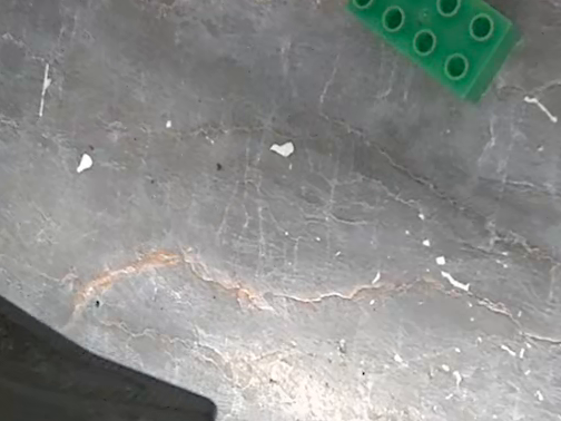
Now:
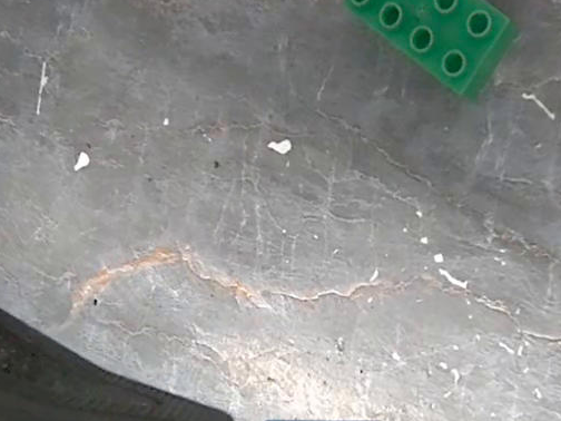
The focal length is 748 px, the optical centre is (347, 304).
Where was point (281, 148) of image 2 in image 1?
[283, 151]
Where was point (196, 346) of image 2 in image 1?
[198, 348]
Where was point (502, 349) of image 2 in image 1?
[504, 351]
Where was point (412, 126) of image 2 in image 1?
[414, 129]
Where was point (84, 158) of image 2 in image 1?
[86, 160]
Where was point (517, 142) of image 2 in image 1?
[519, 145]
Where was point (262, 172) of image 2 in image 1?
[264, 174]
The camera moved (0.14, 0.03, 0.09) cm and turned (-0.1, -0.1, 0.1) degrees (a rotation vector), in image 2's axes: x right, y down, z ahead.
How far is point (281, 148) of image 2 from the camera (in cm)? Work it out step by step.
Same point in image 1: (283, 151)
Lens distortion: small, but non-square pixels can throw off triangulation
Estimated depth ≈ 34.3 cm
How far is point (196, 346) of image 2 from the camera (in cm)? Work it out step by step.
Same point in image 1: (198, 348)
Lens distortion: small
Without the rotation = (198, 348) rotated by (0.1, 0.1, -0.1) degrees = (199, 347)
Disparity in x = 199 - 196 = 3 px, too small to triangulate
Estimated depth ≈ 37.1 cm
